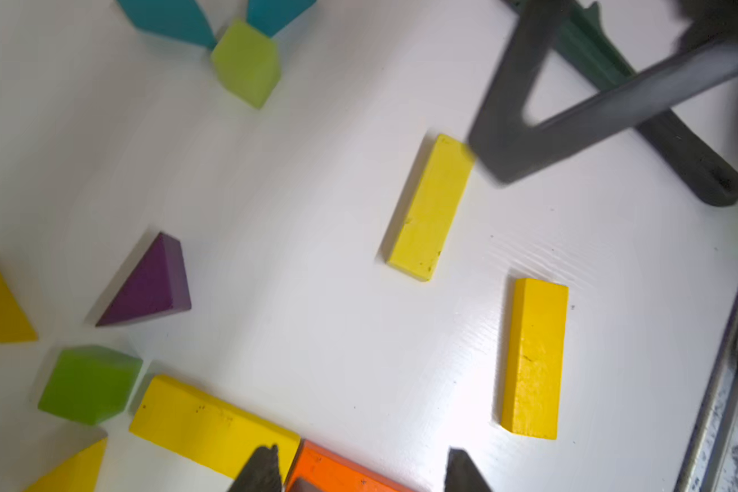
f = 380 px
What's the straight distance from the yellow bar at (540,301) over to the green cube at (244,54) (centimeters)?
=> 23.3 cm
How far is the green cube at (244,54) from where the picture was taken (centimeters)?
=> 22.9 cm
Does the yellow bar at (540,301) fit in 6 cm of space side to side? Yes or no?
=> Yes
